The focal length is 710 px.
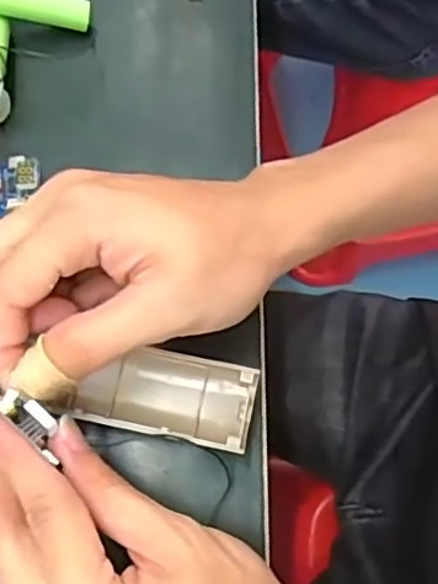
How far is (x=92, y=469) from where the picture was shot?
9.48 inches

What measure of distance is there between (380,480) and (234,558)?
0.267 meters

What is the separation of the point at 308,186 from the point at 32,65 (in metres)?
0.163

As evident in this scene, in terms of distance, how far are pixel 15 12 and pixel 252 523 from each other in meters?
0.257

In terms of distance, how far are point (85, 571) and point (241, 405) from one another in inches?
3.82

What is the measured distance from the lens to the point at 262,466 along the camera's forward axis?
302mm

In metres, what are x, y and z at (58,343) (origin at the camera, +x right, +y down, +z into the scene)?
(-0.053, 0.018, 0.233)

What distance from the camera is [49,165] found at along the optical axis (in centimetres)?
37.2

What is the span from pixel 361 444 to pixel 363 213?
0.250 metres

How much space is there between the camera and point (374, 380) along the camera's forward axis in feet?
1.650

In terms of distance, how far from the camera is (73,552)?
21.3 cm

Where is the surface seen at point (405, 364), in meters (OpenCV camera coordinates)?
(0.132, 0.053, 0.500)

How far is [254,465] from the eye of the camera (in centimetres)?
30.2

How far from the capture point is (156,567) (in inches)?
8.81

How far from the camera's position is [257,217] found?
26.5 cm

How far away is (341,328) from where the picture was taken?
51.7cm

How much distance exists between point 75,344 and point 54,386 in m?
0.020

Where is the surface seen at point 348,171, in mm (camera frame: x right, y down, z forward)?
(52, -47, 289)
